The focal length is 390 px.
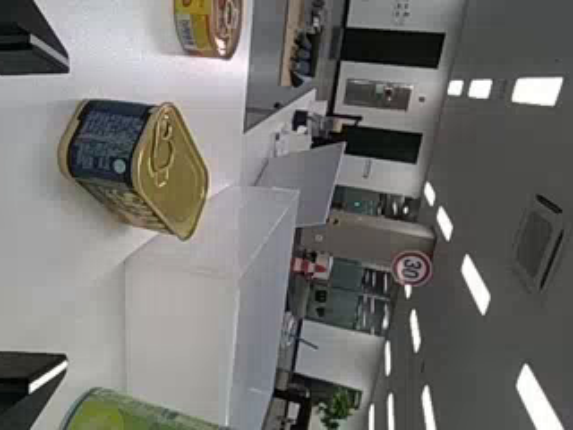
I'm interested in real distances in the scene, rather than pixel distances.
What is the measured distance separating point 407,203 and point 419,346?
4.51 m

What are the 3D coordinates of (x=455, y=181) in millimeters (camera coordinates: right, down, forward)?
(3155, -623, 7538)

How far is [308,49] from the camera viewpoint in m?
5.02

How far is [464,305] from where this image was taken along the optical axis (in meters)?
5.67

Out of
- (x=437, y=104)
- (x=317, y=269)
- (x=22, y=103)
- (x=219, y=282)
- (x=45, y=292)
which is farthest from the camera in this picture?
(x=437, y=104)

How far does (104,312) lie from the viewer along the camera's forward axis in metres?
0.27

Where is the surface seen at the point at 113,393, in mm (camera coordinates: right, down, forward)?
(-126, 130, 271)

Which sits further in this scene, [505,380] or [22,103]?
[505,380]

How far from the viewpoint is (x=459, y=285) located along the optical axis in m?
6.08

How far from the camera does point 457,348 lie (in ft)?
18.35

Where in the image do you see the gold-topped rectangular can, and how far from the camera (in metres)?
(129, 165), 0.187 metres

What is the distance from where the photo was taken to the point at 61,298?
0.734 feet

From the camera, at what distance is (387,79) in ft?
34.41

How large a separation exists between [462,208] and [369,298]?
5.53 meters

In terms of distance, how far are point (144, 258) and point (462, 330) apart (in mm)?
6011

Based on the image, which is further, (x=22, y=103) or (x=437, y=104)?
(x=437, y=104)

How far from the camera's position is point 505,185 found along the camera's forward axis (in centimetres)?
499.6

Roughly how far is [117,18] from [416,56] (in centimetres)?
1123.5
